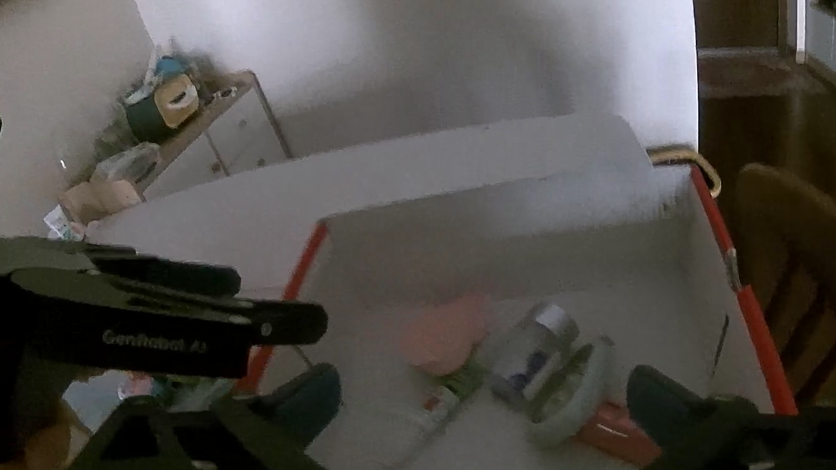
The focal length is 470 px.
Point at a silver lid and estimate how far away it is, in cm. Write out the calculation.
Pixel: (546, 314)
Edge pixels: (536, 305), (576, 337)
Size in the image = √((576 - 536)² + (337 - 305)²) = 51 px
Physical size ≈ 3.5 cm
Depth = focal length · physical size / size in the image = 470 · 3.5 / 51 = 32.3 cm
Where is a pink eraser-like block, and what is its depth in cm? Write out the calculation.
Pixel: (440, 337)
Edge pixels: (401, 354), (487, 324)
Size in the image = √((487 - 401)² + (354 - 324)²) = 91 px
Physical size ≈ 6.7 cm
Depth = focal length · physical size / size in the image = 470 · 6.7 / 91 = 34.6 cm
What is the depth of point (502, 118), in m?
1.301
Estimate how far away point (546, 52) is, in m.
1.159
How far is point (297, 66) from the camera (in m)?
1.220
